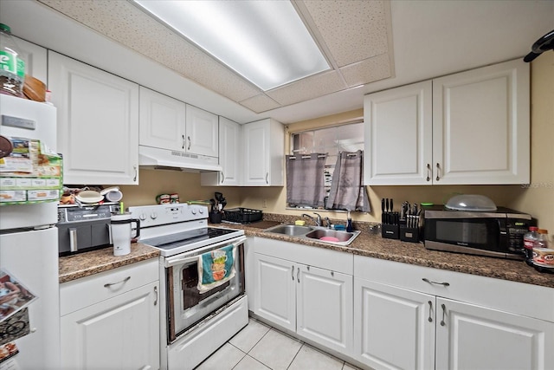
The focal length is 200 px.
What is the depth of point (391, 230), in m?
1.673
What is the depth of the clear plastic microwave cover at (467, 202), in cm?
138.6
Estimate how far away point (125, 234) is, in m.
1.277
